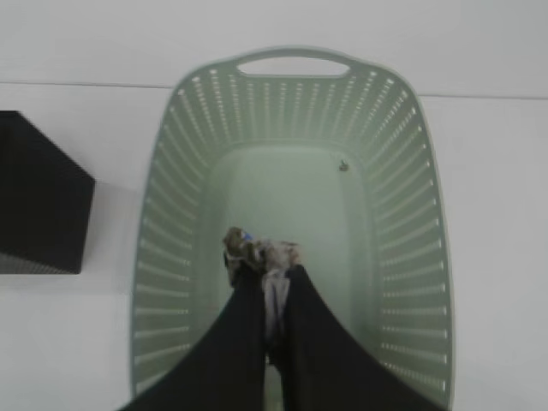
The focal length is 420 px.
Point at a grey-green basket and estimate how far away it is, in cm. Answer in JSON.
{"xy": [172, 197], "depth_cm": 25.4}
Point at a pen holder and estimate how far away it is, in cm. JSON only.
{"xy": [38, 197], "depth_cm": 23.3}
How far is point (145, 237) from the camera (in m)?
0.22
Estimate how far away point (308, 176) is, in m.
0.32
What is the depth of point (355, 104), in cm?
27.4
